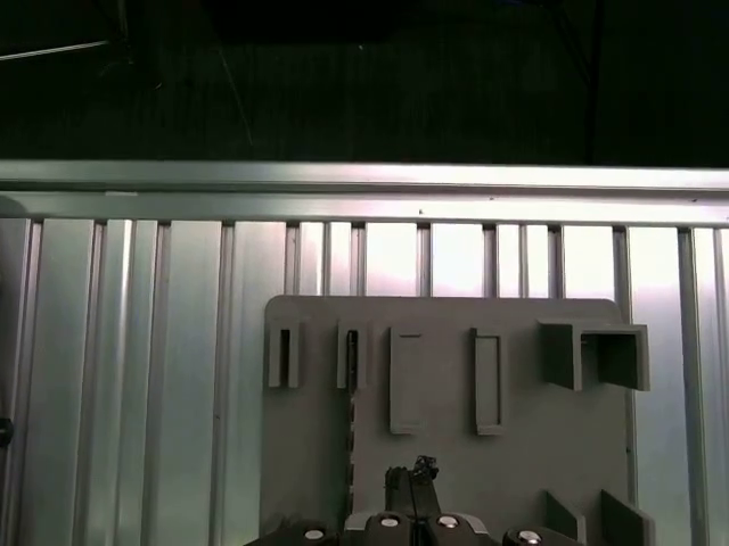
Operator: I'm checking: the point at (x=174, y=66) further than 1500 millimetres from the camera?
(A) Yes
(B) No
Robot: (B)
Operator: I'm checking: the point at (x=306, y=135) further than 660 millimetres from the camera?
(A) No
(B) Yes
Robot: (B)
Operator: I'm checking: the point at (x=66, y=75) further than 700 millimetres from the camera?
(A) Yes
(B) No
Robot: (A)
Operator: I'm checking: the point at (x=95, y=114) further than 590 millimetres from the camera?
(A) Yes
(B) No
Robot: (A)
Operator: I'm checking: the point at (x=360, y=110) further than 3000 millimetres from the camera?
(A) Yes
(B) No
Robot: (B)
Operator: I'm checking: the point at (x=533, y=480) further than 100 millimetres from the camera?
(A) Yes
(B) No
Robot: (A)
